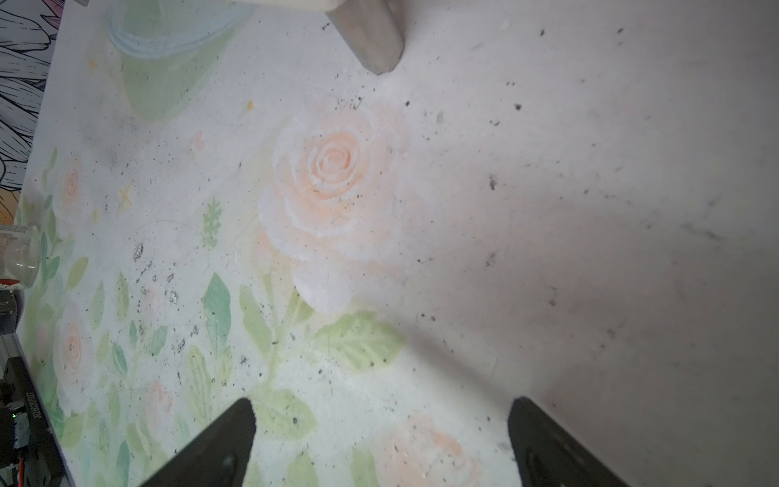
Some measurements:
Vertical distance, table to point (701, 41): 0 millimeters
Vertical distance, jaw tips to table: 38 millimeters
